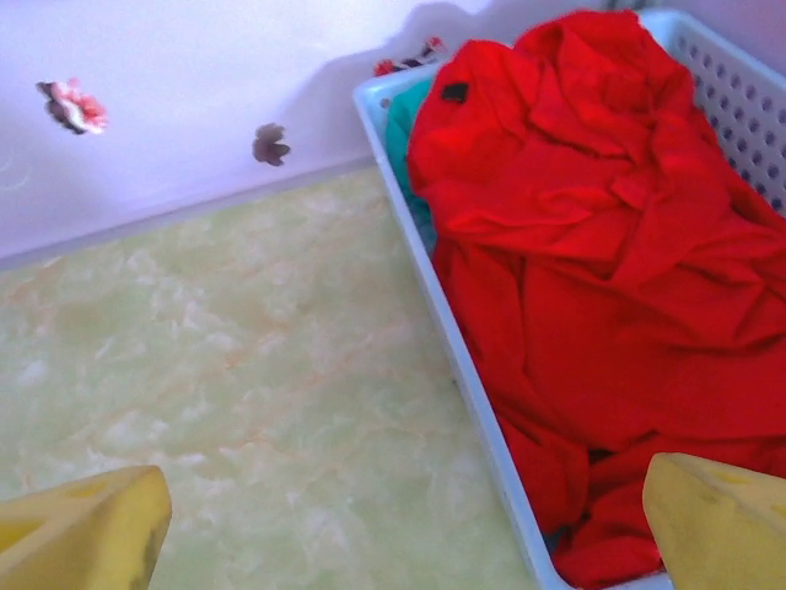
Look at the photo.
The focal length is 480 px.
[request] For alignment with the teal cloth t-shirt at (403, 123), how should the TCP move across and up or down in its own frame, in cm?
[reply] 0.3 cm right; 4.2 cm up
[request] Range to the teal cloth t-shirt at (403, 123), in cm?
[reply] 33.1 cm
